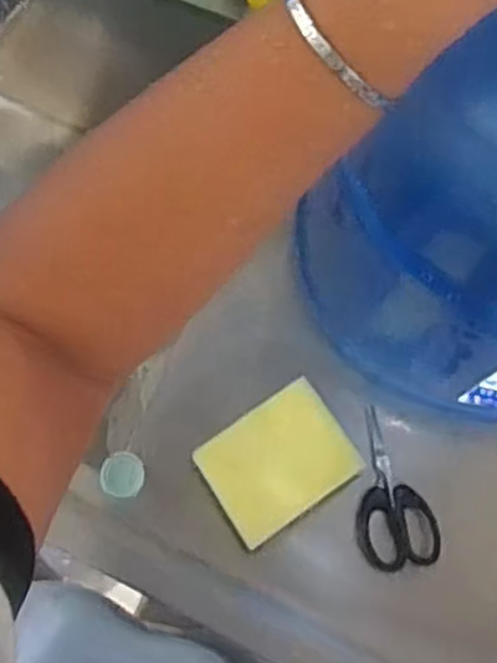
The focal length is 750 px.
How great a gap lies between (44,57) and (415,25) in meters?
1.196

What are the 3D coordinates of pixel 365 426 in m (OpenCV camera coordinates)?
(0.086, 0.068, 0.603)

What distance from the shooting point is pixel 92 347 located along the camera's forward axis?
0.872ft

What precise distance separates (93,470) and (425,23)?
0.436m

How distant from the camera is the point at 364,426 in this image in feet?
1.978

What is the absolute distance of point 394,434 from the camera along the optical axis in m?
0.609

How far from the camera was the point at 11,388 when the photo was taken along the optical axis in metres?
0.235

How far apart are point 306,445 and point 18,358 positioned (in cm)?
35.4

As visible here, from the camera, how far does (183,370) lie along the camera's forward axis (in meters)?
0.583

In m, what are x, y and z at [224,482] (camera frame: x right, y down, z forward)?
(-0.020, 0.103, 0.560)

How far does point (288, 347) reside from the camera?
0.620m

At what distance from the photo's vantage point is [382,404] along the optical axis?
1.991 ft

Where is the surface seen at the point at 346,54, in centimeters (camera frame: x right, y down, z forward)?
(2.9, -8.3, 22.0)

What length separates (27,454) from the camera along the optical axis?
0.788 feet

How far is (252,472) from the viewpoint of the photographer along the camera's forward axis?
56.3 centimetres
